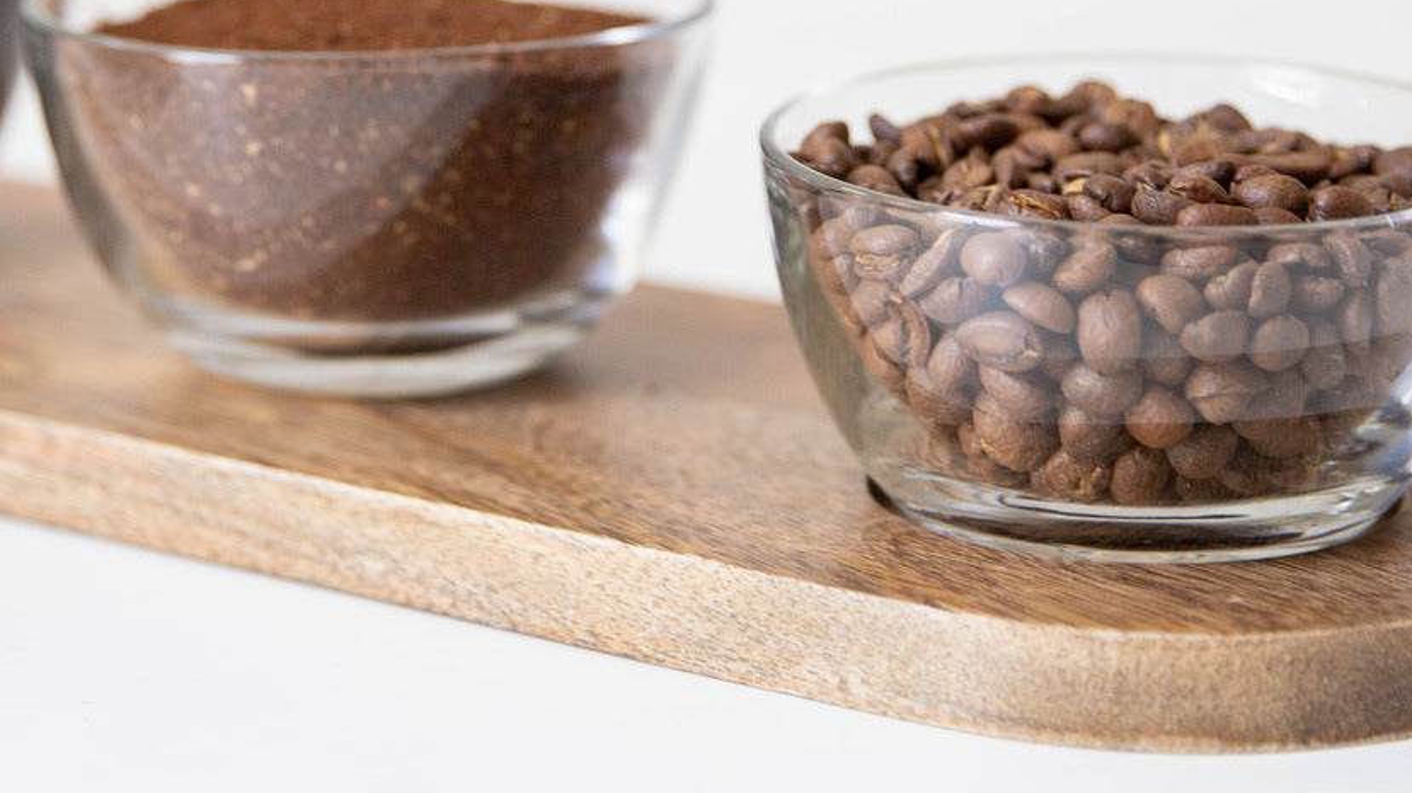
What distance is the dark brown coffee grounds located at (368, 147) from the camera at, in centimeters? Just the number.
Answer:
53.3
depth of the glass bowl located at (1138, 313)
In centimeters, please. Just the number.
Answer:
45.9
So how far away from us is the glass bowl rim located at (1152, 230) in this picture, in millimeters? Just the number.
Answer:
457
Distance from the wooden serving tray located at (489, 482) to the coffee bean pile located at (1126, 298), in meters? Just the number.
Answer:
0.104
